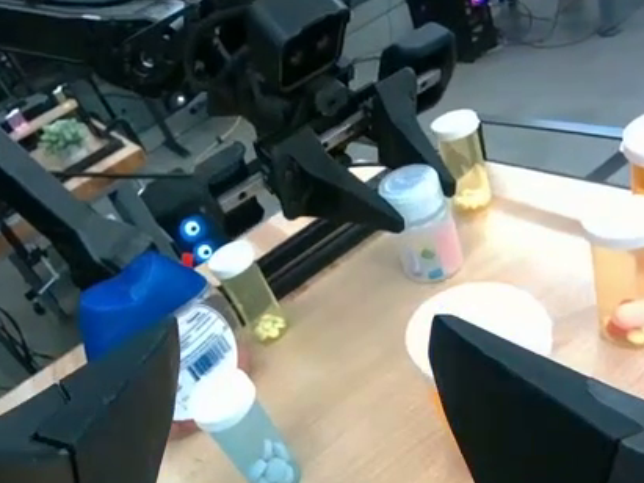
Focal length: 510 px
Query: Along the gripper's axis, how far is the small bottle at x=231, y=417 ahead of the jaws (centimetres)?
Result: 6.0 cm.
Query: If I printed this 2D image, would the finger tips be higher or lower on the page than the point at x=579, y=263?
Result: Lower.
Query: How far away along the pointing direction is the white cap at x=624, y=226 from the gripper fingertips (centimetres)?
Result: 8.0 cm.
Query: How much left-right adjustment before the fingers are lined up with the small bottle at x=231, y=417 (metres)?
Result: Left: 0.024 m.
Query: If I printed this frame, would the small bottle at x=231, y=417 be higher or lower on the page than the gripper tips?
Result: Lower.
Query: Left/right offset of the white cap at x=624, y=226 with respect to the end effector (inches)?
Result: Right: 4.7 in.
